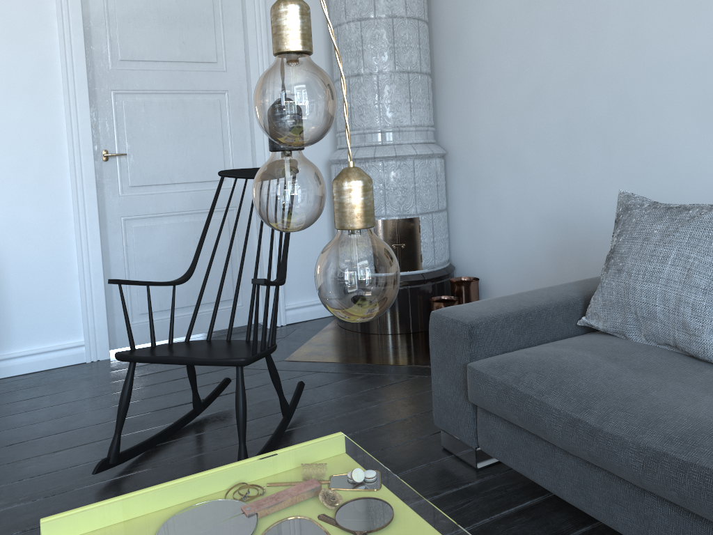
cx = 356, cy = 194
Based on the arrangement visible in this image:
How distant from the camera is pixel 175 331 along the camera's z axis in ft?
12.0

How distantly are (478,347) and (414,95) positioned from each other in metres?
1.97

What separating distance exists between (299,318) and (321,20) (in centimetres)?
194

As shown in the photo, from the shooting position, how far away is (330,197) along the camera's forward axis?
13.3ft

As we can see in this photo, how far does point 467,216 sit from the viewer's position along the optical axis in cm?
371

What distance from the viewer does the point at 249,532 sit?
941cm

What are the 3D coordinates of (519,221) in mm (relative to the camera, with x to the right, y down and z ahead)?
(883, 149, 3317)

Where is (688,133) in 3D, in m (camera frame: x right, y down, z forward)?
(1.32, -0.24, 2.44)

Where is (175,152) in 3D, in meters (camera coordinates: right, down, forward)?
(-1.07, -0.25, 3.63)

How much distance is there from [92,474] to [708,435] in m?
1.87

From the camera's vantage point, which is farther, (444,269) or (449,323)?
(444,269)

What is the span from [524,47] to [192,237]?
218 cm

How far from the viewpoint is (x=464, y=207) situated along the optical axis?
3727 mm

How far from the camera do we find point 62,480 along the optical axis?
2.05 metres

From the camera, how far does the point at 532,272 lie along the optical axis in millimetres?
3262

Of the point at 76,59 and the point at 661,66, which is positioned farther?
the point at 76,59

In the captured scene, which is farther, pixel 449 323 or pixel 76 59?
pixel 76 59

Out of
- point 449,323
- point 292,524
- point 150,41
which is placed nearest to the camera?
point 449,323

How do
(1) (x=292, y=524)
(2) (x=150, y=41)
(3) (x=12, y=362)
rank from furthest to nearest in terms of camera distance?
(1) (x=292, y=524) > (2) (x=150, y=41) > (3) (x=12, y=362)

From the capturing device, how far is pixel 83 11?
3381 millimetres

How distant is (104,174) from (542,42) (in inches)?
97.0

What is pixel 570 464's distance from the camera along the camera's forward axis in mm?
1571

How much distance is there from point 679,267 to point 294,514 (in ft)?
31.3
